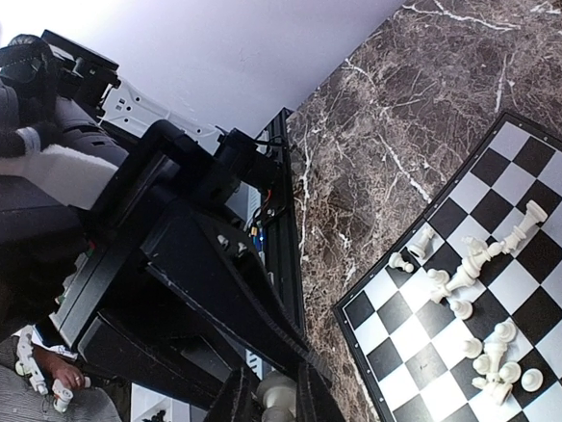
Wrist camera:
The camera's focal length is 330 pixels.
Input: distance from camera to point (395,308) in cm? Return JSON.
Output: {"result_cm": 28.7}
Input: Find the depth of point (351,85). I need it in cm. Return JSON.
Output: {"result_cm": 54.9}
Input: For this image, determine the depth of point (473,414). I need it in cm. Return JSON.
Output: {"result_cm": 18.2}
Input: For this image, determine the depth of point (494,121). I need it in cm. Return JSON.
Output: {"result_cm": 27.1}
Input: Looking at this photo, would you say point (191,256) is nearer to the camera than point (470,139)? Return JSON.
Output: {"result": true}
